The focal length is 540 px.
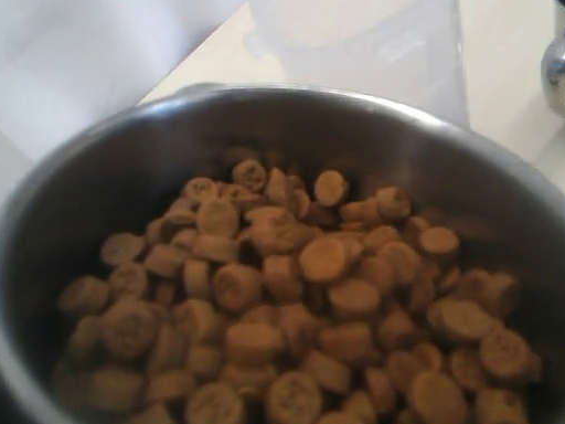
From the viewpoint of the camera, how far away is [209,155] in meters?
0.114

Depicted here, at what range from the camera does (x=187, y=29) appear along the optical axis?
52.6 centimetres

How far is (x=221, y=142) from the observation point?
0.372 ft

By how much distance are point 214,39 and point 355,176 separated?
1.508ft

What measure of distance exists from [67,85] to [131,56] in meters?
0.064

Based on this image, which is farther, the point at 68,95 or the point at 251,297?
the point at 68,95

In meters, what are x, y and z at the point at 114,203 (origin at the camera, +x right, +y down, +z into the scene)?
(-0.032, -0.002, 0.103)

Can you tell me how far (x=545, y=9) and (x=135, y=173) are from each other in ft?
1.233

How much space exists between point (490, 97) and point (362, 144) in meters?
0.282

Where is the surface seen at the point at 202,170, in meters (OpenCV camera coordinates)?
(-0.017, -0.009, 0.115)

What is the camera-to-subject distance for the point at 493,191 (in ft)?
0.313

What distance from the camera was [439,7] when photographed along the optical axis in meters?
0.181

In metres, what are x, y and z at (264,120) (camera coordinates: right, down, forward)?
(-0.004, -0.019, 0.113)

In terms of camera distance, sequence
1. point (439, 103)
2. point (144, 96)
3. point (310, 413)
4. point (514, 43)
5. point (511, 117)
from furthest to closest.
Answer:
1. point (144, 96)
2. point (514, 43)
3. point (511, 117)
4. point (439, 103)
5. point (310, 413)

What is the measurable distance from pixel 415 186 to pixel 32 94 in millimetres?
430

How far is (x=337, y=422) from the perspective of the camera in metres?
0.064

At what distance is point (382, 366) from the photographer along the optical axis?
3.11 inches

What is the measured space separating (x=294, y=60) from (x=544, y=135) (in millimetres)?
200

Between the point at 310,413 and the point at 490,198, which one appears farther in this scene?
the point at 490,198

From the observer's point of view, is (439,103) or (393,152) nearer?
(393,152)

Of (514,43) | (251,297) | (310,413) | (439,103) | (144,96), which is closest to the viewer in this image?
(310,413)

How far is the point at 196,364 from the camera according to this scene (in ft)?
0.254

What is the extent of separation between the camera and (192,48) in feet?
1.770
